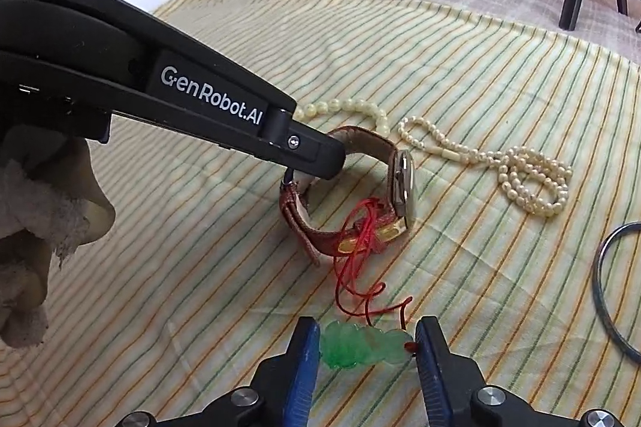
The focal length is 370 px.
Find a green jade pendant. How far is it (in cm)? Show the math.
Pixel: (346, 346)
Edges: (366, 326), (366, 365)
Size in pixels = 365 − 326 = 39 px
True size ≈ 1.4 cm
Depth = focal length × true size ÷ size in pixels = 370 × 1.4 ÷ 39 = 13.3 cm
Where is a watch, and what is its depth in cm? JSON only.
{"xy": [396, 219], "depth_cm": 13.9}
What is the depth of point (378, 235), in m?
0.14
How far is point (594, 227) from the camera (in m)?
0.15
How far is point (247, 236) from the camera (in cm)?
16.3
